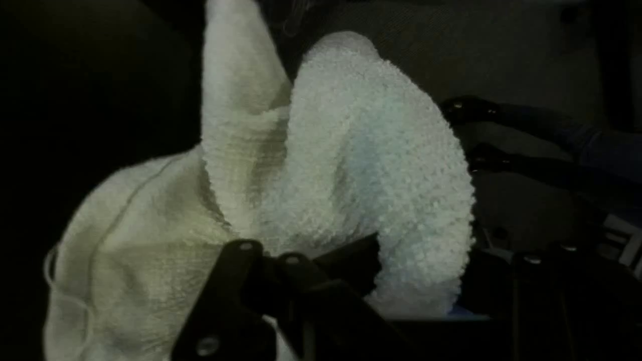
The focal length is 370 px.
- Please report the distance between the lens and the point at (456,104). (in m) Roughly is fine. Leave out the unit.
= 1.4
